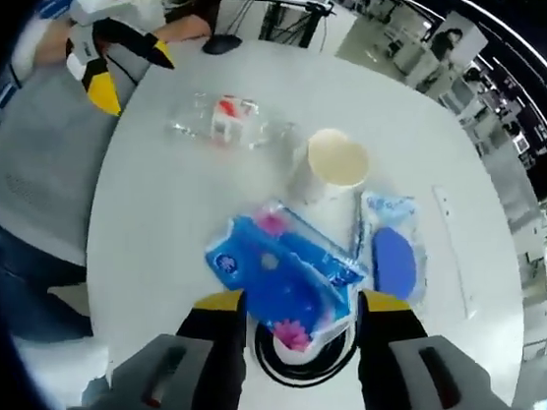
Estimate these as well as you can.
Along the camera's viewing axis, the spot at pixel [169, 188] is 223 millimeters out.
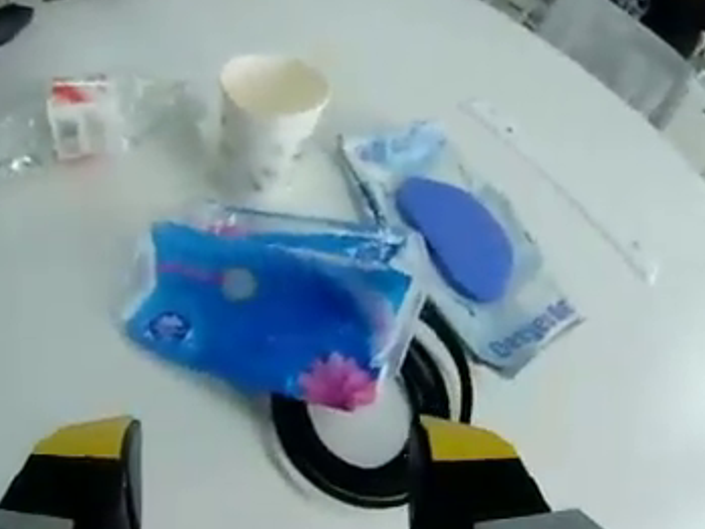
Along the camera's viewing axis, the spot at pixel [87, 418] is 166 millimeters out.
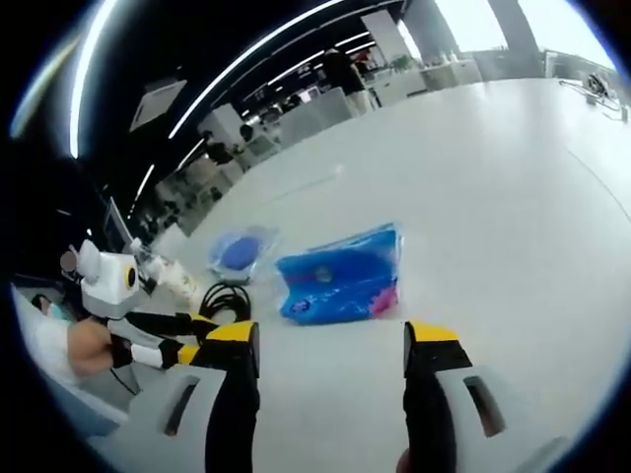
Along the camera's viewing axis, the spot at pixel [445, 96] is 579 millimeters out.
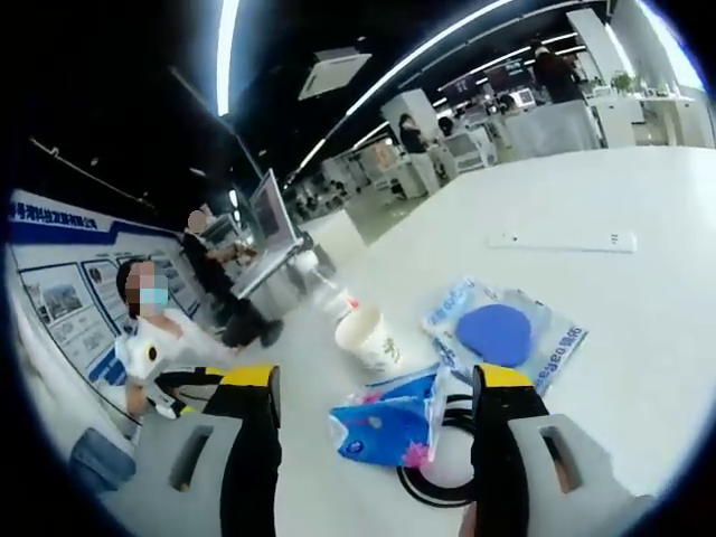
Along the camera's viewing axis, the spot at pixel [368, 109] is 4164 millimeters out.
